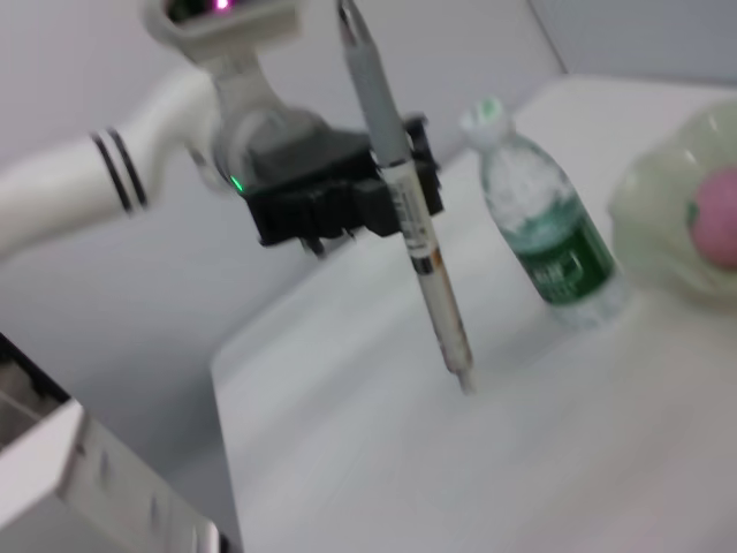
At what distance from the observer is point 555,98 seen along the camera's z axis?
883 millimetres

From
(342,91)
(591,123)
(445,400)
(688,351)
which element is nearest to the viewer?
(688,351)

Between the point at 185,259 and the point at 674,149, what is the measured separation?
1.901 ft

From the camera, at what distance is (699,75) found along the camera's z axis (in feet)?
2.285

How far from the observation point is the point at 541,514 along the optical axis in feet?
1.380

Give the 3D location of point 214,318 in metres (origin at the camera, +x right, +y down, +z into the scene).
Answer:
(-0.210, 0.053, 0.910)

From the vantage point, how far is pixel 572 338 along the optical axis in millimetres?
524

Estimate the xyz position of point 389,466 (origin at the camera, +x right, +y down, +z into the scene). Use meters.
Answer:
(0.010, 0.143, 0.533)

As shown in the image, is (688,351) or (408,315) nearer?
(688,351)

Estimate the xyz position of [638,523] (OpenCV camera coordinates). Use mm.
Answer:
(141, 132, 380)

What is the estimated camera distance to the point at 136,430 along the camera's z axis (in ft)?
3.021

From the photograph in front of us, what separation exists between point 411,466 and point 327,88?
53.1cm

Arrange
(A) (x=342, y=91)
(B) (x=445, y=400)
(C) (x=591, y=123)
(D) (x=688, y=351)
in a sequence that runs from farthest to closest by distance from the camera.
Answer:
(A) (x=342, y=91), (C) (x=591, y=123), (B) (x=445, y=400), (D) (x=688, y=351)

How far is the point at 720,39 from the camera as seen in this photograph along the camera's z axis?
2.094ft

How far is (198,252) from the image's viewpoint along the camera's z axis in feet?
2.885

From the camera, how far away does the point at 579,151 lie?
740 mm

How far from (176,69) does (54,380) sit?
0.412m

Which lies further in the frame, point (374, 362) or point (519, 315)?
point (374, 362)

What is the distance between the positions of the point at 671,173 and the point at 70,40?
640mm

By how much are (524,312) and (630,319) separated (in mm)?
98

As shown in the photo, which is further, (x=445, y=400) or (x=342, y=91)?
(x=342, y=91)

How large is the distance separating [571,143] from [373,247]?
0.261m

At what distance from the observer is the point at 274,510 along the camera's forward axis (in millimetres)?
574
